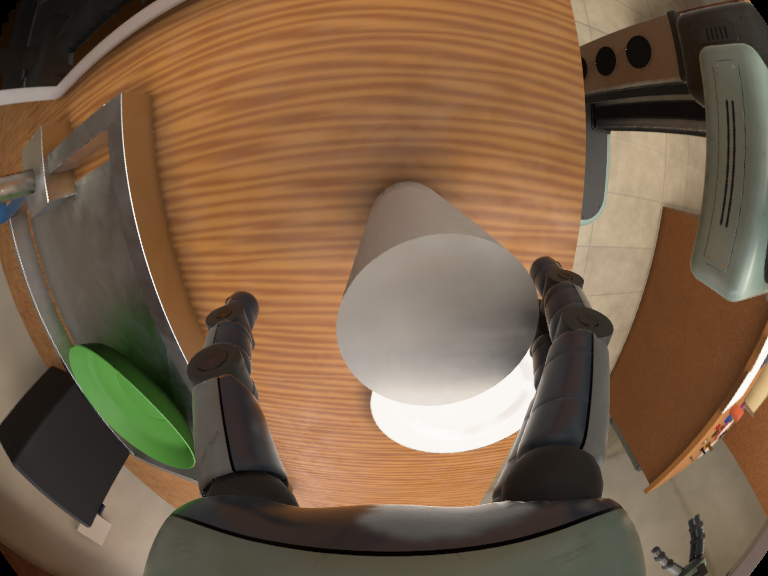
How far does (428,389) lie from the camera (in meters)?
0.101

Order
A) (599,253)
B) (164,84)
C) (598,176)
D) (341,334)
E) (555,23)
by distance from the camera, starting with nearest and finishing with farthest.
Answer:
(341,334), (555,23), (164,84), (598,176), (599,253)

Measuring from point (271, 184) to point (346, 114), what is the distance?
9.5cm

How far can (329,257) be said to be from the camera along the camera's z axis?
270 millimetres

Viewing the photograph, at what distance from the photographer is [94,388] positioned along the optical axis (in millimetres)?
358

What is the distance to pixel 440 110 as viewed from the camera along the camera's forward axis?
0.678ft

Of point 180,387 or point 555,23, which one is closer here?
point 555,23

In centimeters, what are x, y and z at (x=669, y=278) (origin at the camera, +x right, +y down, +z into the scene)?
(170.8, -5.7, 105.4)

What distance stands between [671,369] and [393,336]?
2.007 metres

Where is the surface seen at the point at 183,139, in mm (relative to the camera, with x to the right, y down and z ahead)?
(-209, -155, 211)

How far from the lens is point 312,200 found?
24.5 cm

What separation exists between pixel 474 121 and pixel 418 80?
2.41 inches

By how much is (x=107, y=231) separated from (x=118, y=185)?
0.139 metres

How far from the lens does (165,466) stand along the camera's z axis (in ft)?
1.589

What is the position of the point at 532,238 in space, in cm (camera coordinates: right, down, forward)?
(15.1, -5.0, 25.6)

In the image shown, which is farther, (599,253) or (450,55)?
(599,253)

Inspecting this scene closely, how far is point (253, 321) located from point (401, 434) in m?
0.329

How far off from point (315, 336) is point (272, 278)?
8.3 centimetres

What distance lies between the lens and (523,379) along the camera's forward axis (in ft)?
1.094

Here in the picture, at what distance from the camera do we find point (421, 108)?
8.14 inches

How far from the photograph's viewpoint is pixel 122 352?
0.351 metres

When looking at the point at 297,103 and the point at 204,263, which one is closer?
the point at 297,103

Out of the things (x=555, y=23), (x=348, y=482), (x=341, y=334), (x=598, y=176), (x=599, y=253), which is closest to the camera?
(x=341, y=334)
